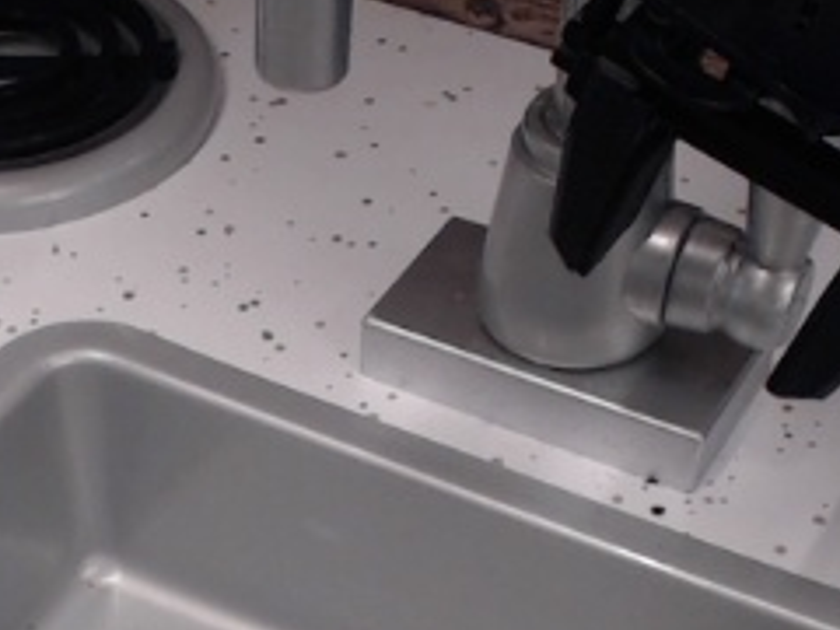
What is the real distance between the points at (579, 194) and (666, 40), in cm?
3.7
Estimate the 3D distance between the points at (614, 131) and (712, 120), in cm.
1.9
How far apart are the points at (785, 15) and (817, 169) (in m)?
0.04
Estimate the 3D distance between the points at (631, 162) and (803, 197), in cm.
3.5
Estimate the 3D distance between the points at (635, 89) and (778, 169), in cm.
3.3
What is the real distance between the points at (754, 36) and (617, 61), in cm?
2.6
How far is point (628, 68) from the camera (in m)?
0.41
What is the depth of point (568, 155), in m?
0.43
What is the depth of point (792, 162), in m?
0.42
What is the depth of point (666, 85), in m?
0.42
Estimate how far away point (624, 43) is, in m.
0.42
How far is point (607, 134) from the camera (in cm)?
42.4
